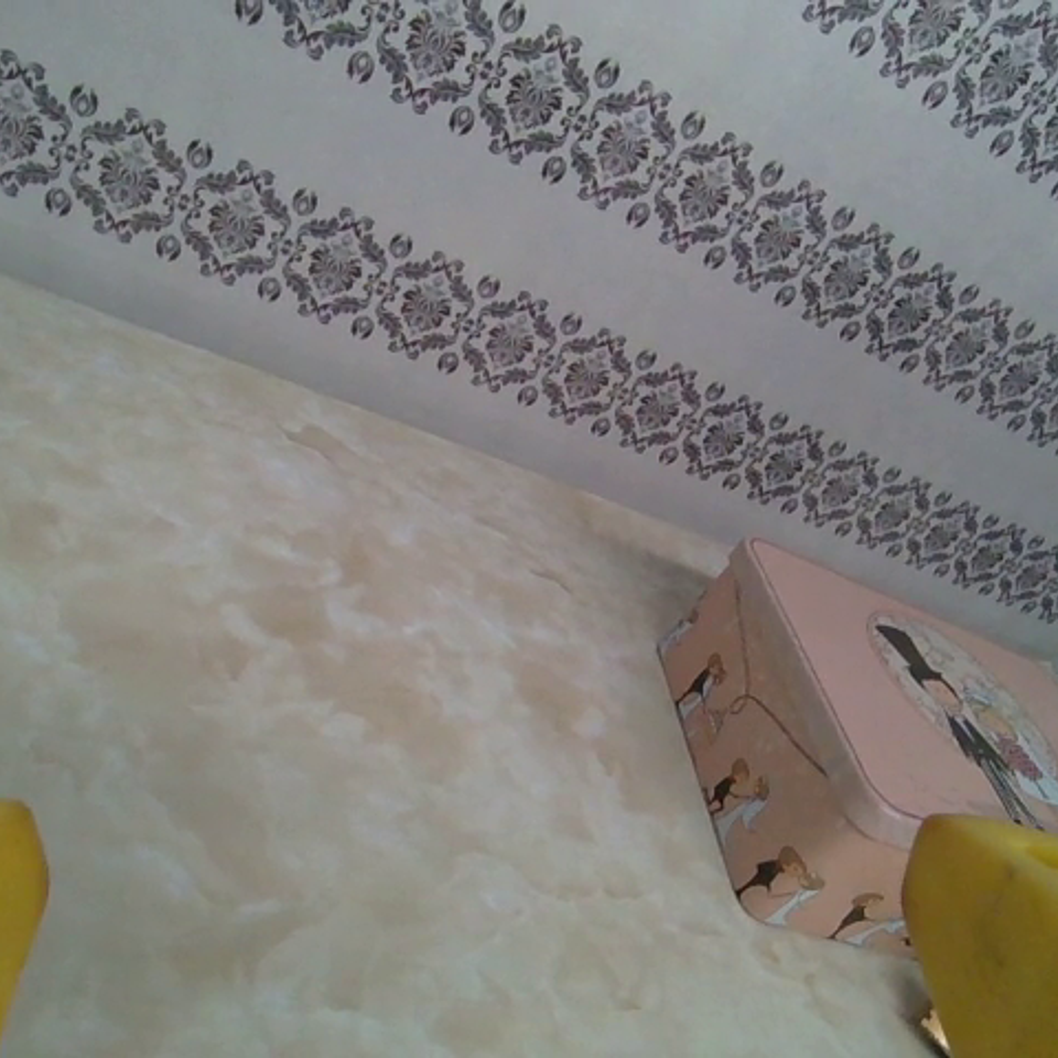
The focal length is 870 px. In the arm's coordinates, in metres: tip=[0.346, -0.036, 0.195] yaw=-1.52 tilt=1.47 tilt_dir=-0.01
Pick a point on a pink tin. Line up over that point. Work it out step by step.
Pink tin: at (880, 750)
Where the gripper would land: below the picture
Offset right in the picture ~ 0.240 m
Offset up in the picture ~ 0.195 m
Picture right, in the arm's axes = (cos(yaw), sin(yaw)) = (cos(-1.52), sin(-1.52)) = (0.051, -0.999)
Picture up, in the arm's axes = (-sin(yaw), cos(yaw)) = (0.999, 0.051)
Move = offset right * picture right + offset up * picture up = 0.240 * (0.051, -0.999) + 0.195 * (0.999, 0.051) = (0.207, -0.230) m
New position = tip + move = (0.346, -0.036) + (0.207, -0.230) = (0.553, -0.266) m
Length of the move = sqrt(0.207**2 + (-0.230)**2) = 0.309 m
Lined up before moving (within 0.02 m)? 0.309 >= 0.02, so no
